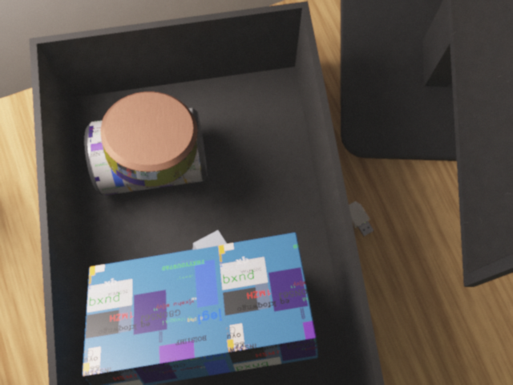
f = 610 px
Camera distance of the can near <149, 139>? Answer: 53.6 centimeters or so.
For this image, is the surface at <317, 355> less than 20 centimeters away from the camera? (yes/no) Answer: no
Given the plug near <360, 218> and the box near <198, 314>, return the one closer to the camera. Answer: I'd say the box.
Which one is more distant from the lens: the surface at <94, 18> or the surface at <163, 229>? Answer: Farther: the surface at <94, 18>
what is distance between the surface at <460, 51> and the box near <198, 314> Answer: It comes to 30.6 centimeters.
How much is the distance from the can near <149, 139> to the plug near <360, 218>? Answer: Roughly 23.4 centimeters in a straight line.
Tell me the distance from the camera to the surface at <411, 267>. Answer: The surface at <411, 267> sits about 62.7 centimeters away.
